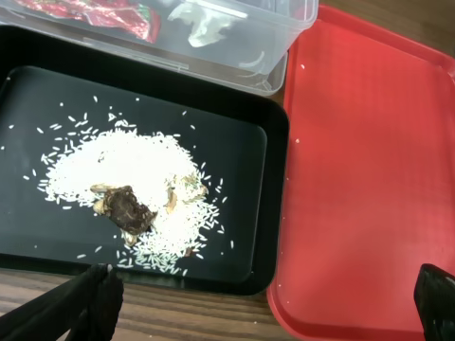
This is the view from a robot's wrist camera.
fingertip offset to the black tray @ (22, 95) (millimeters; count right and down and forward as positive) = [-218, -15, 200]
